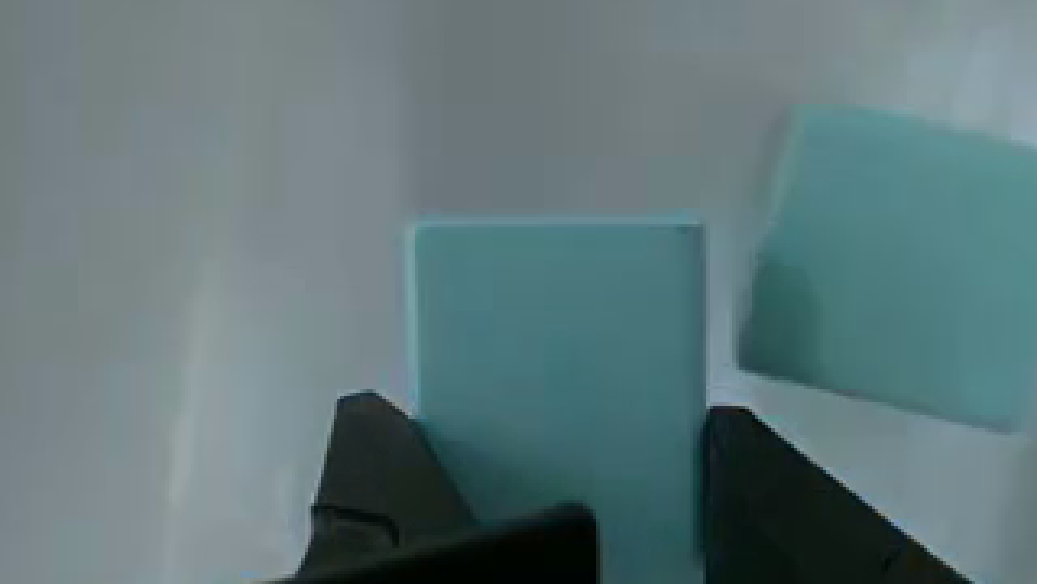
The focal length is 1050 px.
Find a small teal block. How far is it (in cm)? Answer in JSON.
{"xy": [925, 244], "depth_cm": 13.0}
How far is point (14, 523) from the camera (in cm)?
16.0
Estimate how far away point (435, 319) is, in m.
0.099
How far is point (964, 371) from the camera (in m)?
0.133
